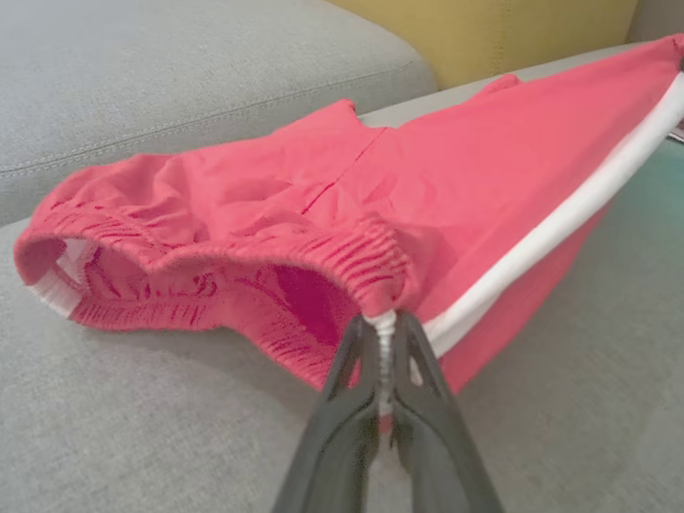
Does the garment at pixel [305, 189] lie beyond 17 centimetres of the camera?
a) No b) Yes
b
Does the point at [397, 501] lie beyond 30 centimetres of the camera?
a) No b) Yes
a
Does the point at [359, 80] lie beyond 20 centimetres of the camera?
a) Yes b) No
a
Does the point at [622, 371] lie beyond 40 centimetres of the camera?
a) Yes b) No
b
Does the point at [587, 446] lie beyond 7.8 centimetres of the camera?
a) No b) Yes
b
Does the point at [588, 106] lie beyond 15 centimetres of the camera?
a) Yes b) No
a
